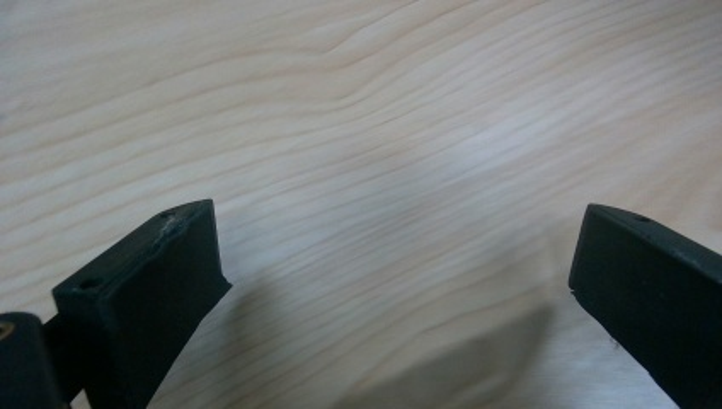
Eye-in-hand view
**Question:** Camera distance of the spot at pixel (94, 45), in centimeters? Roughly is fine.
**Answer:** 15 centimeters

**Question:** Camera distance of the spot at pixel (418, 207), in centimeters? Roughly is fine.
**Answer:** 12 centimeters

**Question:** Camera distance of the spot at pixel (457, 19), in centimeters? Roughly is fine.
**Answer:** 15 centimeters

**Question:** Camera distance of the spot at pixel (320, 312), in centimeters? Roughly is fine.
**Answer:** 10 centimeters

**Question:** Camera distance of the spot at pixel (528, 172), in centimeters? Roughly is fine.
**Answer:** 12 centimeters

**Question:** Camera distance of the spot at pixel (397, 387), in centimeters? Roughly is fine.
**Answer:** 9 centimeters

